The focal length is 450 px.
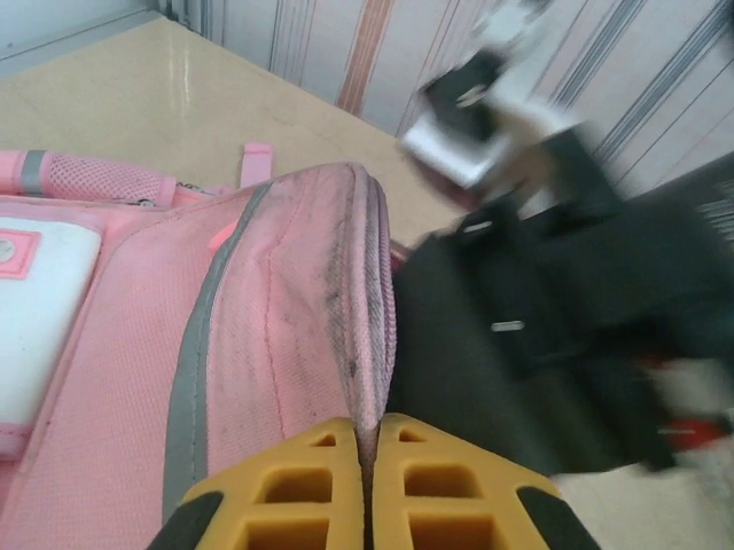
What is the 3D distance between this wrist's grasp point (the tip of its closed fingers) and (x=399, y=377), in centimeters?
1.5

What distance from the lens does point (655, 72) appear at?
42.7 centimetres

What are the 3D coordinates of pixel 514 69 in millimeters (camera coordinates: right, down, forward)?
(47, -63, 137)

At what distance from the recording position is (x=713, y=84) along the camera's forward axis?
415 millimetres

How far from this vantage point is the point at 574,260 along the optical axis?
84 millimetres

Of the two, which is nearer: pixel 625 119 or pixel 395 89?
pixel 625 119

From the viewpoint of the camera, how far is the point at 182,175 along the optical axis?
380 mm

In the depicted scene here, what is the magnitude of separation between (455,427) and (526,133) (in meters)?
0.09

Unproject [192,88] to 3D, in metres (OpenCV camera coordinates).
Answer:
(-0.175, -0.189, 0.457)

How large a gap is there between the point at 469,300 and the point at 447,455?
3.6cm

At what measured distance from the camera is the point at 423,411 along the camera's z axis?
9.6 cm

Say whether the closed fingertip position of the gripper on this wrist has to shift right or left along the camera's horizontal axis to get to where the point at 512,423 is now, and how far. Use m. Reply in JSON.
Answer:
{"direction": "right", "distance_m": 0.028}

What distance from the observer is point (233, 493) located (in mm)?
64

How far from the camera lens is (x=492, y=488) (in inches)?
2.50

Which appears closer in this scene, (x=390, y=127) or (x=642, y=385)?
(x=642, y=385)

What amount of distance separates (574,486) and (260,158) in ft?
1.22

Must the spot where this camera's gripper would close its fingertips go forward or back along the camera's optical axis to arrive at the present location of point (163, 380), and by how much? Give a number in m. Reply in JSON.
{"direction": "forward", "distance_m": 0.080}

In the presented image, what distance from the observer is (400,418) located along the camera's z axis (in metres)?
0.09

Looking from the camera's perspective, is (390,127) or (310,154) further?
(390,127)

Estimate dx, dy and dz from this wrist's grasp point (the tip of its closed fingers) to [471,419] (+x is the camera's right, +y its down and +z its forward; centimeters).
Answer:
(2.1, -0.4, -0.4)

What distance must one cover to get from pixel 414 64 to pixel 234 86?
0.673ft

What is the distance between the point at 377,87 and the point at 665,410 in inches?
20.93

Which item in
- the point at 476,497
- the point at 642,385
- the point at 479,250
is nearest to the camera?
the point at 476,497

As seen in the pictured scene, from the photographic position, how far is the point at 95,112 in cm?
39.7

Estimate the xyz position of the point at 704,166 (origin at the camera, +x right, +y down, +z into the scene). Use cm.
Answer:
(8.4, -2.6, 10.9)

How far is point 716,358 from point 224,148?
1.347ft

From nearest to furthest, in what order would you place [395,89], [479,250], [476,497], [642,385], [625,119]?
[476,497], [642,385], [479,250], [625,119], [395,89]
